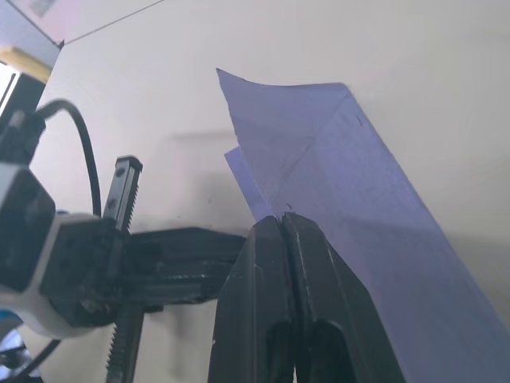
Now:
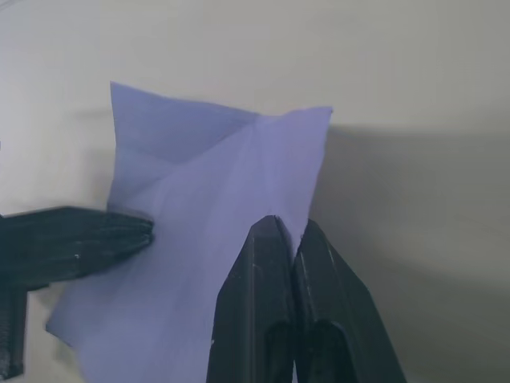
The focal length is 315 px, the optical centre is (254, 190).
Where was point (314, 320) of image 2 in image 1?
on the gripper
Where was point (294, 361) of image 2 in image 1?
on the gripper
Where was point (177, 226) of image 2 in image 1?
hidden
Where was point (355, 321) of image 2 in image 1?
on the gripper
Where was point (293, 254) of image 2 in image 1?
on the gripper
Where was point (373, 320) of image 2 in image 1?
on the gripper
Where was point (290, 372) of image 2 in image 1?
on the gripper
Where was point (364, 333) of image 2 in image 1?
on the gripper
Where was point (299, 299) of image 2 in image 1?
on the gripper
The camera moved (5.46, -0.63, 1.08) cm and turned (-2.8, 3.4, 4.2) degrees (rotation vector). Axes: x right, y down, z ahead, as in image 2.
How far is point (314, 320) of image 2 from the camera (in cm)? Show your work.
In image 1: it moves with the camera, so can't triangulate
Depth ≈ 5.8 cm
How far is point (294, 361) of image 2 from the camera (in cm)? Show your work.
In image 1: it moves with the camera, so can't triangulate
Depth ≈ 6.2 cm
